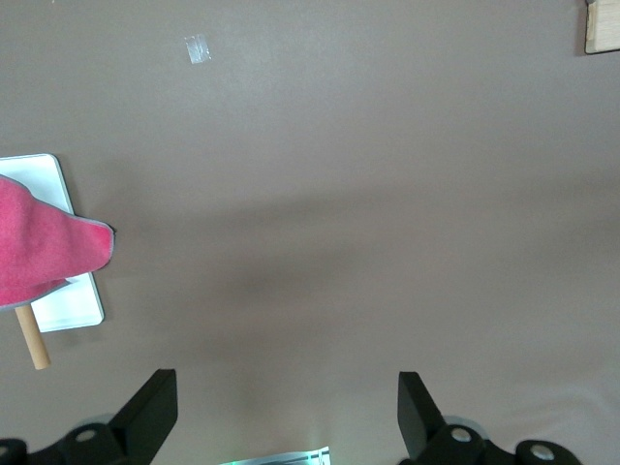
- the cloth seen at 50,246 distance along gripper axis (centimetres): 26.5
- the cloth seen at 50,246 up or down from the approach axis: up
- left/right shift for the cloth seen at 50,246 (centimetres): left by 29.1
